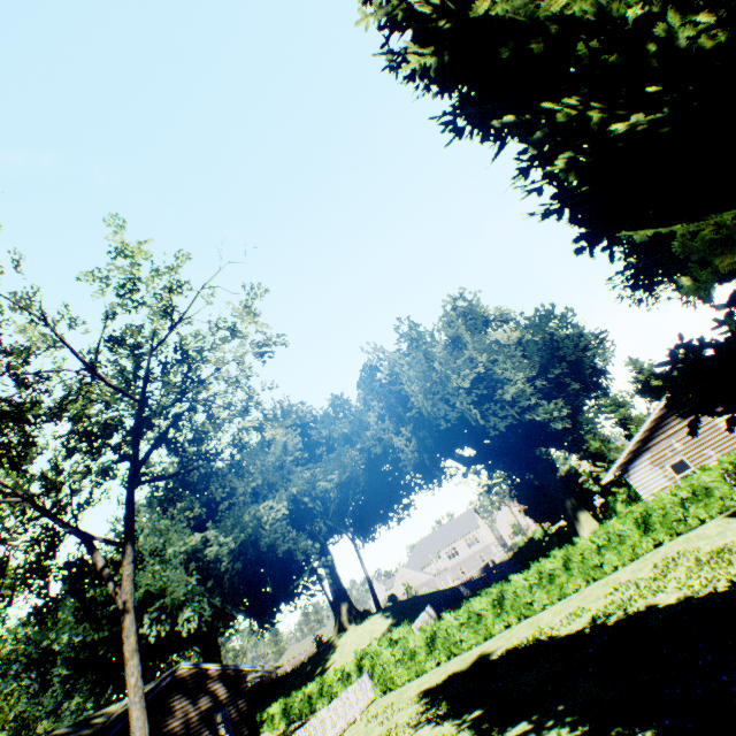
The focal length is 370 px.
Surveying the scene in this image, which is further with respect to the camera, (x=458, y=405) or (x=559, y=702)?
(x=458, y=405)

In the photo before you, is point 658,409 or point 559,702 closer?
point 559,702

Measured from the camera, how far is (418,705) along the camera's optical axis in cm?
1564

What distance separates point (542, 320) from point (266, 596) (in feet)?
114

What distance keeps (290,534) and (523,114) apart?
111ft

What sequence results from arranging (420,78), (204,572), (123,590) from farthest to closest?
1. (204,572)
2. (123,590)
3. (420,78)

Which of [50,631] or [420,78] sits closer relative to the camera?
[420,78]

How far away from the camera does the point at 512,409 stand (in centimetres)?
2644

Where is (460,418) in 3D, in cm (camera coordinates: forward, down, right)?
(2894, 393, 728)

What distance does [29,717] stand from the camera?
51.8m

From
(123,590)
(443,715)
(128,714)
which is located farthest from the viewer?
(128,714)

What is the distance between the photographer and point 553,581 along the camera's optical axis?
19.1 meters

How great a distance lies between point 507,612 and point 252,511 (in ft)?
70.9

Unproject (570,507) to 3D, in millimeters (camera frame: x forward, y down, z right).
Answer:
(31688, 12031, 17478)

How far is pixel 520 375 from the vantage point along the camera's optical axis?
1081 inches

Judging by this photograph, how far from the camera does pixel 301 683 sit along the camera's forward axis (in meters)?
40.3

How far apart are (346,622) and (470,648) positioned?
99.7ft

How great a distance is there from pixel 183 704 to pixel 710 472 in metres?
31.4

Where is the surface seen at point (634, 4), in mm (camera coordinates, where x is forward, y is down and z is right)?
(5598, -5536, 4050)

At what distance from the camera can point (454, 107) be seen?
34.6ft

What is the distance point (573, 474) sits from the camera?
50.5 metres

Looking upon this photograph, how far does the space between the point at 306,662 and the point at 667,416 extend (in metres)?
49.7

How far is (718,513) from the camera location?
17.6 m
